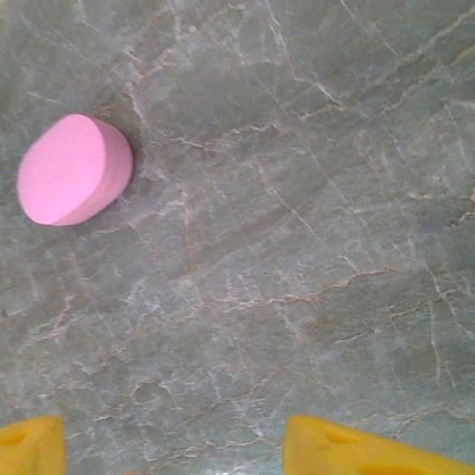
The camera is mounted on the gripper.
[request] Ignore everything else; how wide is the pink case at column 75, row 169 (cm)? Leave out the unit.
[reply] 6.0
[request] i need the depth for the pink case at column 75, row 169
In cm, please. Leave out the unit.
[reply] 19.8
